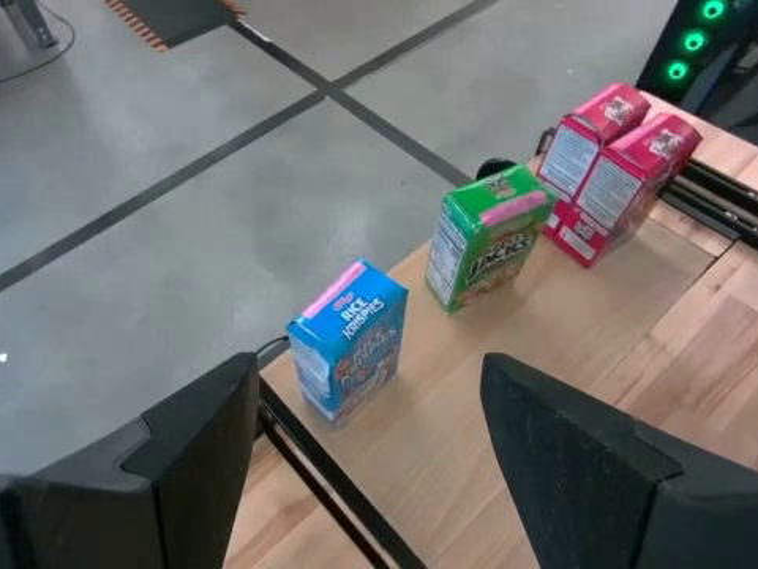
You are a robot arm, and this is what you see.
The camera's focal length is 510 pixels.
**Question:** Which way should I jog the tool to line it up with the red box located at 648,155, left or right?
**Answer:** Right

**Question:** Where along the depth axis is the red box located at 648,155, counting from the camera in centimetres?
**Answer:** Around 38.9 centimetres

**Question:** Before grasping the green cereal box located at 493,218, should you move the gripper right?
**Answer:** Yes

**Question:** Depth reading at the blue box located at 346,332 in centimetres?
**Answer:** Around 31.5 centimetres

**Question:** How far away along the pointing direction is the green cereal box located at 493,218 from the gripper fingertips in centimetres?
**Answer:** Around 26.3 centimetres

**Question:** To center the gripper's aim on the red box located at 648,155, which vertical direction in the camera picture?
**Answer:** Up

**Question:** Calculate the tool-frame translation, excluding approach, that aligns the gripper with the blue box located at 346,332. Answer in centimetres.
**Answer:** Left by 0.1 centimetres, then down by 7.7 centimetres

